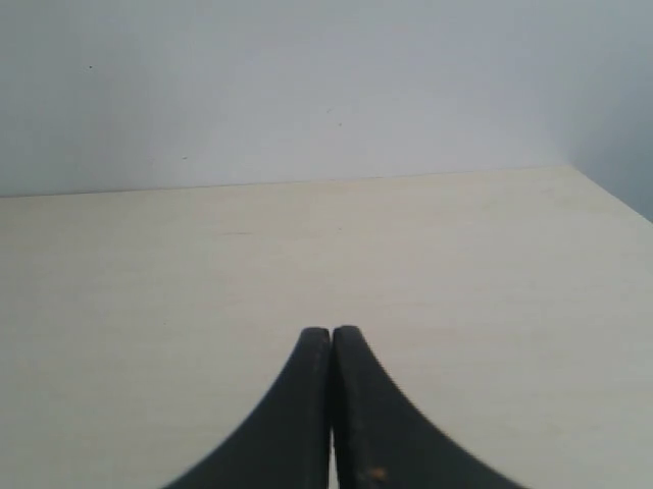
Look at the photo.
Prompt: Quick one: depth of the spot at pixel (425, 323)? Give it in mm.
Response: 409 mm

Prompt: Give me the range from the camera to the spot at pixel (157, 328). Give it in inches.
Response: 16.2 in

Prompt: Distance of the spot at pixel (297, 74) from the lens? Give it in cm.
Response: 61.8 cm

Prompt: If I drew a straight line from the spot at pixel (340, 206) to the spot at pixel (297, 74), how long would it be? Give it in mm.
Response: 170 mm

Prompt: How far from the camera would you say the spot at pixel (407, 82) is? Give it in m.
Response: 0.633 m

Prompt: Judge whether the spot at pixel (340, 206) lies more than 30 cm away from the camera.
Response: yes

